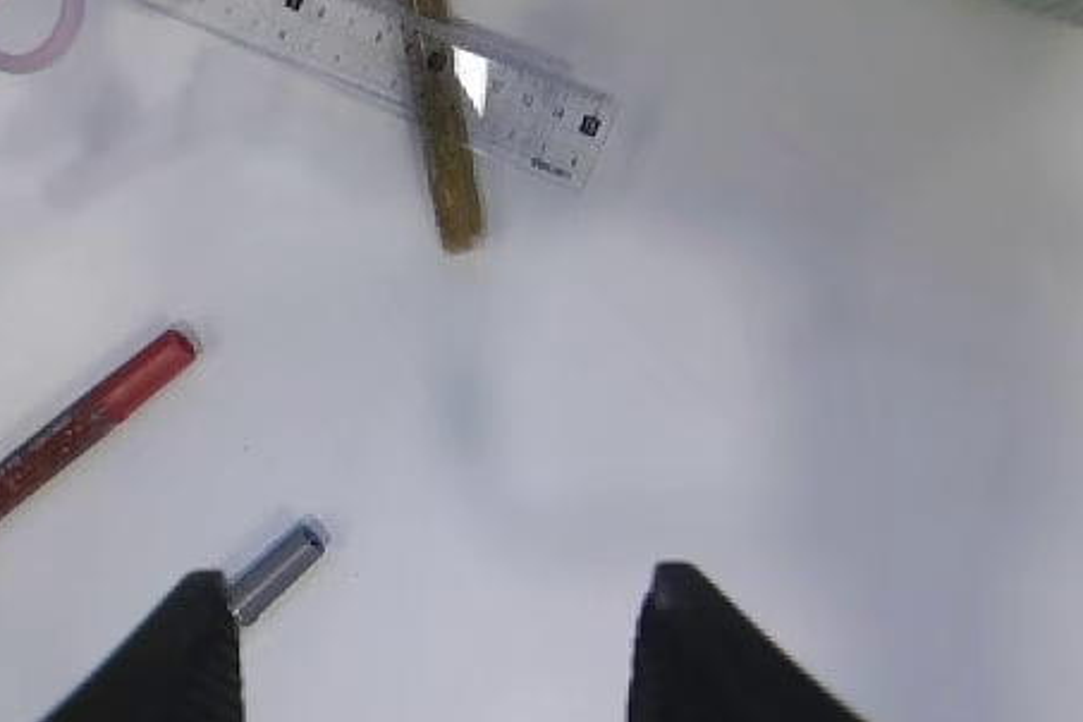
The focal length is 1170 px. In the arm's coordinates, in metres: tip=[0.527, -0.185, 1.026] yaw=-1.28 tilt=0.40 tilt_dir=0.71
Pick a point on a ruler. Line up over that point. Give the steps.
Ruler: at (283, 5)
Where the gripper would land: (544, 388)
Offset right in the picture: about -0.081 m
Offset up in the picture: about 0.117 m
Picture right, in the arm's axes = (cos(yaw), sin(yaw)) = (cos(-1.28), sin(-1.28)) = (0.287, -0.958)
Picture up, in the arm's axes = (-sin(yaw), cos(yaw)) = (0.958, 0.287)
Move = offset right * picture right + offset up * picture up = -0.081 * (0.287, -0.958) + 0.117 * (0.958, 0.287) = (0.089, 0.111) m
New position = tip + move = (0.527, -0.185) + (0.089, 0.111) = (0.616, -0.074) m
Length of the move = sqrt(0.089^2 + 0.111^2) = 0.142 m
Lined up to begin with (within 0.02 m)? 0.142 >= 0.02, so no
